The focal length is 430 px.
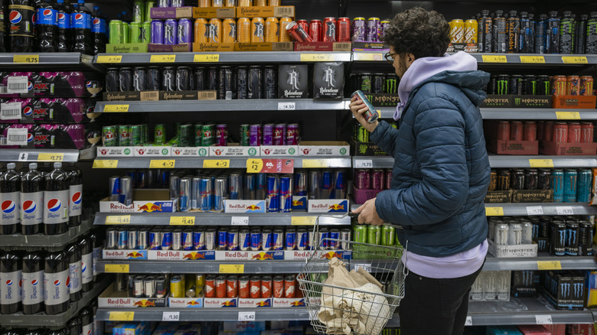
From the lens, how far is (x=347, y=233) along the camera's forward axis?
2688 mm

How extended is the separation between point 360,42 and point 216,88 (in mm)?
930

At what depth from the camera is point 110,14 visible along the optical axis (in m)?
3.20

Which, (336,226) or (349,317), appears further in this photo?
(336,226)

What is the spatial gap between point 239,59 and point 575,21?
7.23 ft

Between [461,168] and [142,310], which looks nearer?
[461,168]

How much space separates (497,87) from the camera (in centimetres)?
272

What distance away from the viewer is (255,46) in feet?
8.59

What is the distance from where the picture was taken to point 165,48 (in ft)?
8.66

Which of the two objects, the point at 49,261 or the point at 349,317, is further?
the point at 49,261

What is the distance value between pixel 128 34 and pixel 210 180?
3.57 feet

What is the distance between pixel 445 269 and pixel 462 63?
81 cm

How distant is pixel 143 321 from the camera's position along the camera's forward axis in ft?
9.46

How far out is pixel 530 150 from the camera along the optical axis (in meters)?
2.77

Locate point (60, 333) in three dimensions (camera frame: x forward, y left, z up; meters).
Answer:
(2.57, 1.44, -1.00)

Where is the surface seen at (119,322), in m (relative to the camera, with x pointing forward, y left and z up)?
(2.86, 1.20, -1.04)

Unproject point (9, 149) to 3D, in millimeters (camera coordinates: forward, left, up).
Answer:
(2654, 1797, 112)

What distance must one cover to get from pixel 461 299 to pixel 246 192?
4.84 feet

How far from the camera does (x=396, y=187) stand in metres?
1.73

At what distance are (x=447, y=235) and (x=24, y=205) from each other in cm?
229

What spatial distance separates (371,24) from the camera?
263 centimetres
